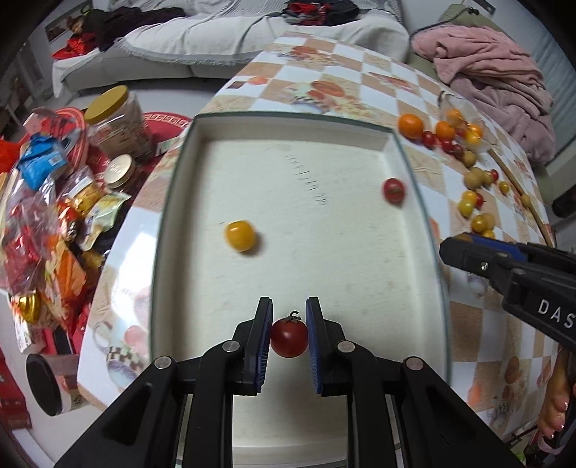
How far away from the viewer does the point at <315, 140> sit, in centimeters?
~22.5 cm

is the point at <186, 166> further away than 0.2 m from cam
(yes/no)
no

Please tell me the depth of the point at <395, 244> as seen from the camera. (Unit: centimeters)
~18.6 cm

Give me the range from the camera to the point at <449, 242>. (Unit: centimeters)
~11.9 cm

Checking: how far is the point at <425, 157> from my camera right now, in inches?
~9.8 in

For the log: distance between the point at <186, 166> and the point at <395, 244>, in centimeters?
~19.4 cm

